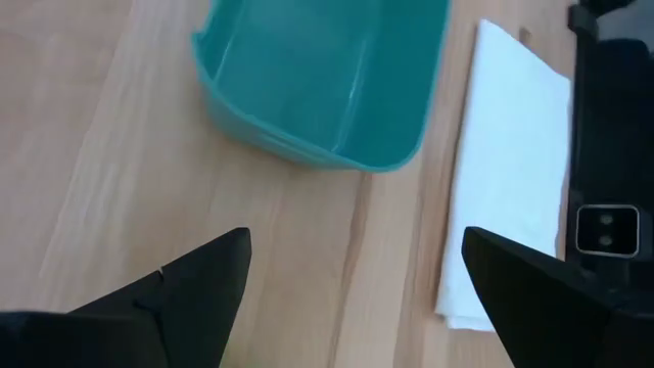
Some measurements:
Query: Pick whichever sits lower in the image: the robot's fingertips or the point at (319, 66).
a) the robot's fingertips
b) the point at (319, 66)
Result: a
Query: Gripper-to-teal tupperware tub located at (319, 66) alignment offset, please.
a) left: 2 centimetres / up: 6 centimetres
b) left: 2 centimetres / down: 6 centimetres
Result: a
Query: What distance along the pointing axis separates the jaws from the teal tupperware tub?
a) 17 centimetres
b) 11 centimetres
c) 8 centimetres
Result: b
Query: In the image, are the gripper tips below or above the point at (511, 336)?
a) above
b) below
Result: a
